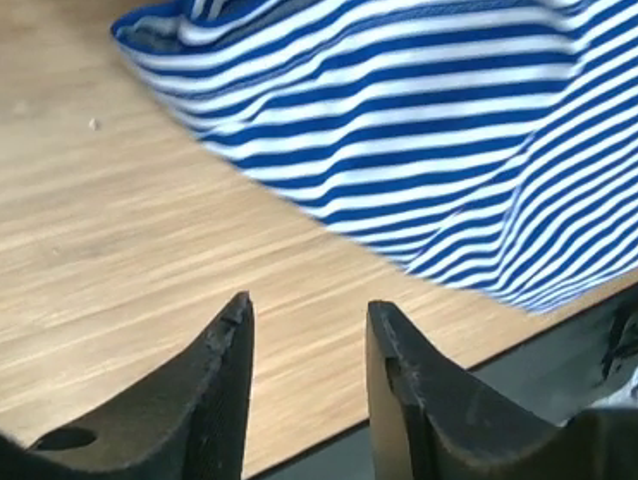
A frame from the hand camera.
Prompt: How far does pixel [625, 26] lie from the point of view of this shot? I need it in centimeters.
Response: 26.3 cm

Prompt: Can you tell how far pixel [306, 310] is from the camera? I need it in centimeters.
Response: 28.8 cm

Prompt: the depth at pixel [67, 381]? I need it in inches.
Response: 9.4 in

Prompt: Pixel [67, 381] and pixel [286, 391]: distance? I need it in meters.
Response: 0.103 m

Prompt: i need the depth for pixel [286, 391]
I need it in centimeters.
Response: 30.8 cm

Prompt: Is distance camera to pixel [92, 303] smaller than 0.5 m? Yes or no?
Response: yes

